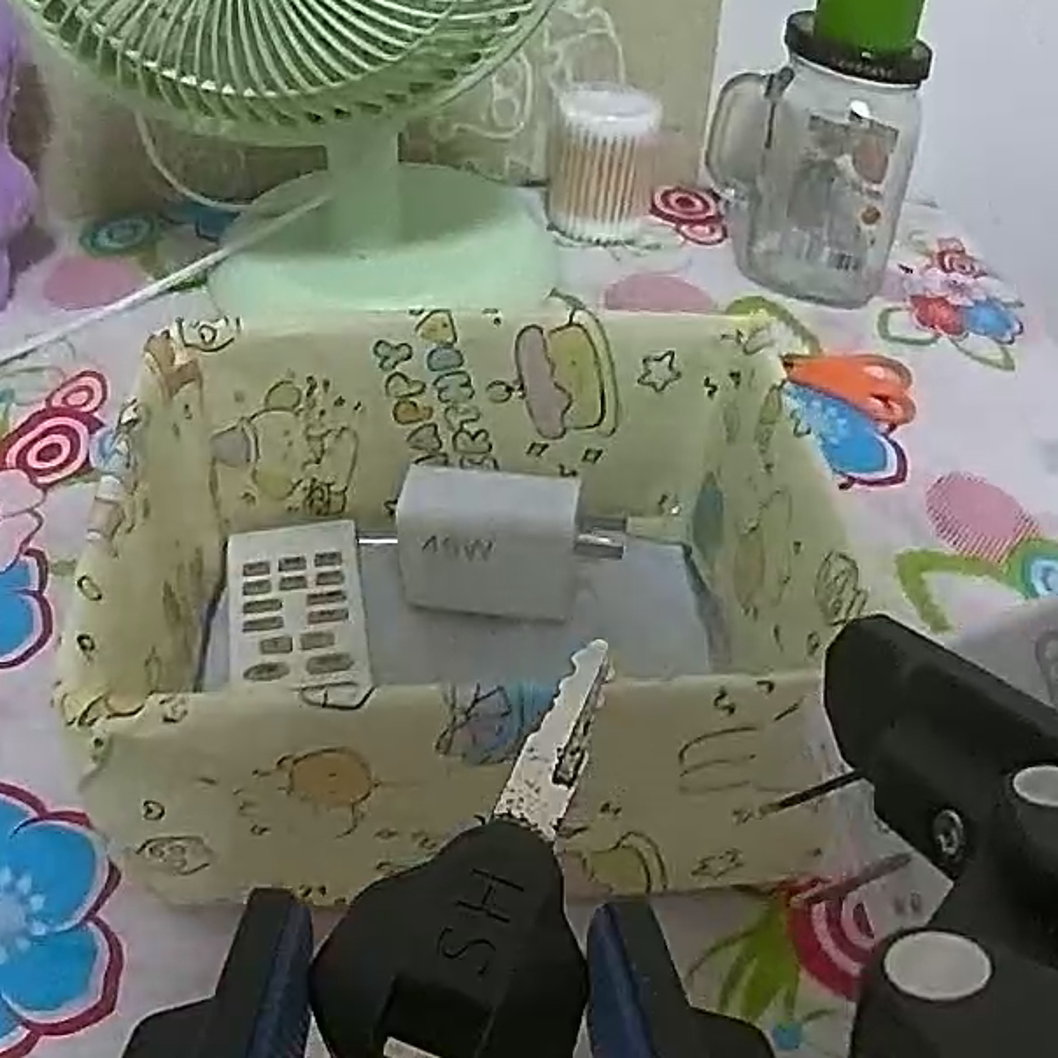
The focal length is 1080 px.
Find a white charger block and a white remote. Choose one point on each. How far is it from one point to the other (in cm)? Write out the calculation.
White charger block: at (479, 536), depth ~ 33.2 cm
White remote: at (295, 608), depth ~ 33.7 cm
Difference across the image ~ 6.2 cm
Depth difference = 33.7 - 33.2 = 0.5 cm
Distance = sqrt(difference across the image**2 + depth difference**2) = sqrt(6.2**2 + 0.5**2) = 6.2 cm
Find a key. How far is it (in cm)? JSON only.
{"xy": [449, 980], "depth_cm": 11.4}
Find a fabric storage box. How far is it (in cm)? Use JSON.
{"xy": [323, 790], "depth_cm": 23.9}
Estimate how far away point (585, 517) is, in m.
0.377
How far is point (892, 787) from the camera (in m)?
0.105
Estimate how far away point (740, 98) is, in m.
0.474
